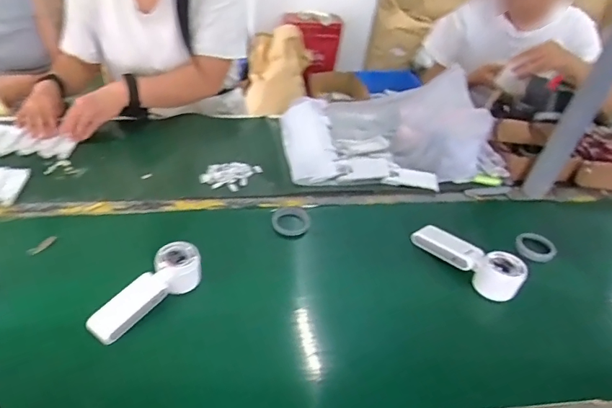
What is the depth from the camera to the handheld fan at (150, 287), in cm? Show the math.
Edge pixels: (100, 342), (197, 247)
Actual span across the line of sight ~ 18.2 cm
Apparent span = sqrt((197 - 100)**2 + (342 - 247)**2) = 136 px
Focal length ~ 440 px
Depth = focal length * actual span / apparent span = 440 * 18.2 / 136 = 58.9 cm
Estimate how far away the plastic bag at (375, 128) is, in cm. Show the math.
Edge pixels: (287, 162), (493, 118)
Actual span across the line of sight ~ 43.5 cm
Apparent span = sqrt((493 - 287)**2 + (162 - 118)**2) = 211 px
Depth = focal length * actual span / apparent span = 440 * 43.5 / 211 = 90.7 cm
